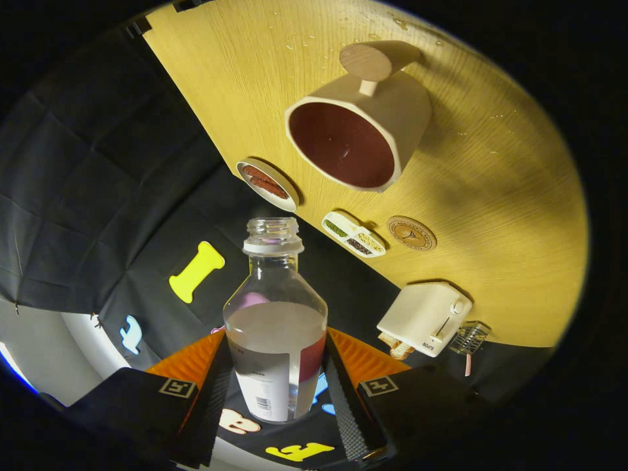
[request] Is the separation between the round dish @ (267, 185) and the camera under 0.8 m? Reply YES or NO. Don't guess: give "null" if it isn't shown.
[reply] YES
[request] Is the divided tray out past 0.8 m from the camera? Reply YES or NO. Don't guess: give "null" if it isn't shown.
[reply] NO
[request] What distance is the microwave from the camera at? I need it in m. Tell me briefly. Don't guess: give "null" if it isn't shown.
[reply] null
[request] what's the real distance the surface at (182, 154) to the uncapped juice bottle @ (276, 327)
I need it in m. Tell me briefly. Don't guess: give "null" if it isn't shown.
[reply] Roughly 1.026 m in a straight line.
